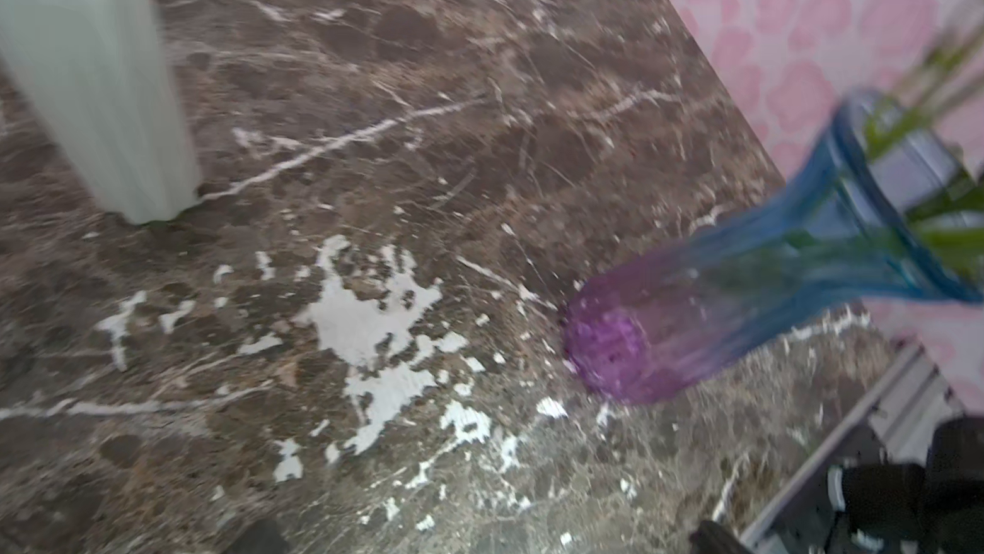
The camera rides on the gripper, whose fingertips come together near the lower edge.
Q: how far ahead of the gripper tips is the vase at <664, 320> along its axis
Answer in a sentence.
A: Only counting the approach direction, the vase at <664, 320> is forward of the fingertip plane by 170 mm.
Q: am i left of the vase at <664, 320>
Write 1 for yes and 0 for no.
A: 1
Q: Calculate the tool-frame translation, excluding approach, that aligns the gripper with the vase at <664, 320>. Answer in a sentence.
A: To center the vase at <664, 320> on the tool axis, the gripper moves 113 mm to the right and 42 mm down.
